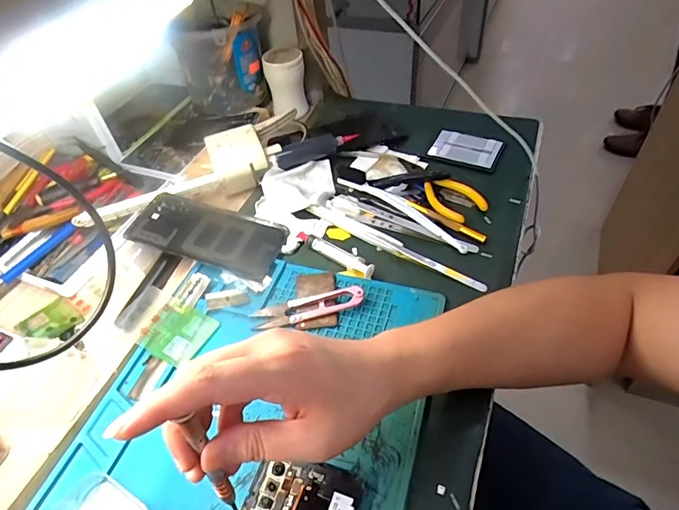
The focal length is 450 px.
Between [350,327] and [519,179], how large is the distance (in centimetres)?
26.2

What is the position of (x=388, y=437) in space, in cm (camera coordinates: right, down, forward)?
(3.6, 13.4, 32.6)

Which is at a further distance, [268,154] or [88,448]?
[268,154]

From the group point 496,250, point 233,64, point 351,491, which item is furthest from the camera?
point 233,64

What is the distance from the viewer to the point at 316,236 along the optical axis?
0.478 m

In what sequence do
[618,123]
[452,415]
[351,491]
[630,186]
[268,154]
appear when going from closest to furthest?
[351,491] → [452,415] → [268,154] → [630,186] → [618,123]

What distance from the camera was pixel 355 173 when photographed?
50.1 centimetres

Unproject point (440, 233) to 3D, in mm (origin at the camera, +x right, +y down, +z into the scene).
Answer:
(102, -22, 448)

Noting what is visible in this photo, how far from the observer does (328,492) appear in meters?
0.298

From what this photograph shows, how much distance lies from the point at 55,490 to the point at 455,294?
34.9 centimetres

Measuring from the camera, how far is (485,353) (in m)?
0.306

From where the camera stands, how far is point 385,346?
0.282m

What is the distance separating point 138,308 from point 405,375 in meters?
0.272

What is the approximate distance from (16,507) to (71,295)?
0.648ft

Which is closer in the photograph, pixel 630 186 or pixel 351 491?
pixel 351 491

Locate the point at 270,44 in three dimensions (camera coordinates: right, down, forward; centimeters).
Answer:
(-10.5, -32.0, 67.8)

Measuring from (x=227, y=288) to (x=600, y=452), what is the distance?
1.162 metres

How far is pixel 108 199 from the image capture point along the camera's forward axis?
537 mm

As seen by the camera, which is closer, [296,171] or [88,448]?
[88,448]

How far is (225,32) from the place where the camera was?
0.544m

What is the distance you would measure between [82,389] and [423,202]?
1.234 ft

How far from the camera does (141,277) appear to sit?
44.2 centimetres

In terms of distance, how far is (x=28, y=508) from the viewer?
315 mm
